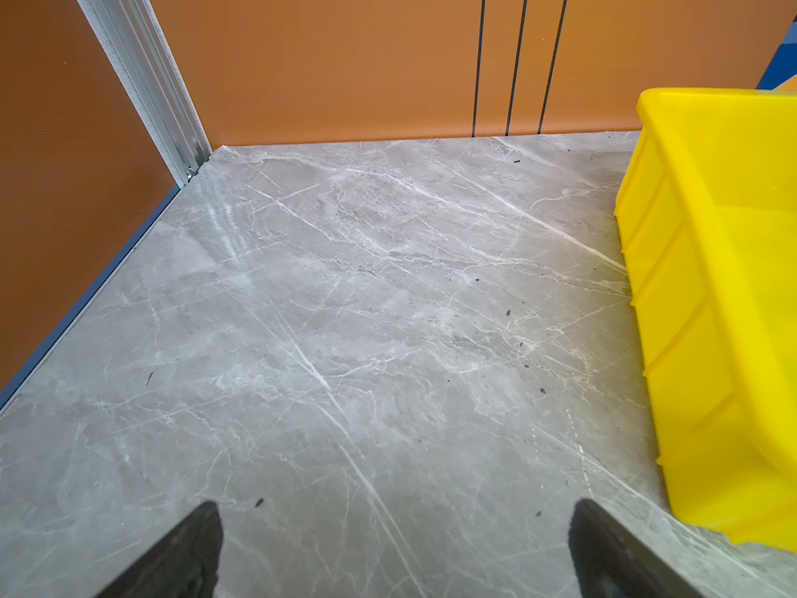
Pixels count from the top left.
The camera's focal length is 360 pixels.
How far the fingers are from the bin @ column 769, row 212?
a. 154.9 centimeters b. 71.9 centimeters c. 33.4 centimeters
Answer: c
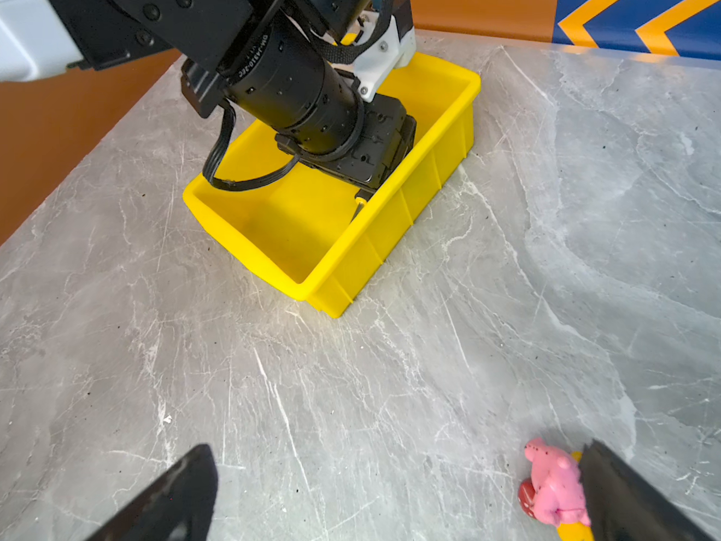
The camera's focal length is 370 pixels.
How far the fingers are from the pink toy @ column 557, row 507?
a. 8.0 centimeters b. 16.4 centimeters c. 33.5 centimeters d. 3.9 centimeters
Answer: b
